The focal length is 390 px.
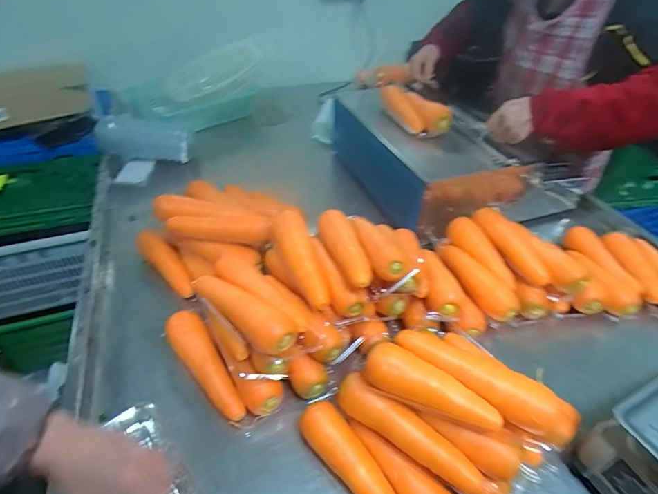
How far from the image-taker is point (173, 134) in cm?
110.4

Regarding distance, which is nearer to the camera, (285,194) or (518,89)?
(518,89)

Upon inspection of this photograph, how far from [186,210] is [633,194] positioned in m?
2.176

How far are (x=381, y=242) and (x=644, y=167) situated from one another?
6.244ft

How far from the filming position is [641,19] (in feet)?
2.348

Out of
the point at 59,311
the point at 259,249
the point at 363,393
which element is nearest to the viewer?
the point at 363,393

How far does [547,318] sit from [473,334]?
16.4 centimetres

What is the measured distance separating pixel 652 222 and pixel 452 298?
2.001 m

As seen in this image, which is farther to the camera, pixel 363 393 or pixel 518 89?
pixel 518 89

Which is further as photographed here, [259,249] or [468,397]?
[259,249]

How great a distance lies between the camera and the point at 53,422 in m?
0.379

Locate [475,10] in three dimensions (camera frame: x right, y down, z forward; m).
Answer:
(0.413, -0.666, 1.107)

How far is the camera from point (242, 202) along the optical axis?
0.792 m

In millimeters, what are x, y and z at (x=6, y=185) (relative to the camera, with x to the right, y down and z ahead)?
(-871, -166, 1092)

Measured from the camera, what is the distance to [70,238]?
1.180m

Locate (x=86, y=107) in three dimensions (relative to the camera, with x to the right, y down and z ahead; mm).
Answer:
(-667, -384, 1111)

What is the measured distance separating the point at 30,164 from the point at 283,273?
884 millimetres

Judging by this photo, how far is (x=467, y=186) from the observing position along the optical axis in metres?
0.758

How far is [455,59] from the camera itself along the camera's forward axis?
119.7 centimetres

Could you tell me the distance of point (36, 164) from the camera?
107.6 centimetres

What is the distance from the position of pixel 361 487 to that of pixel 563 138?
27.73 inches

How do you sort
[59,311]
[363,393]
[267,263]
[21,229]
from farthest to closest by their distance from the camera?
1. [59,311]
2. [21,229]
3. [267,263]
4. [363,393]

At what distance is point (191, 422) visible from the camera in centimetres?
54.6
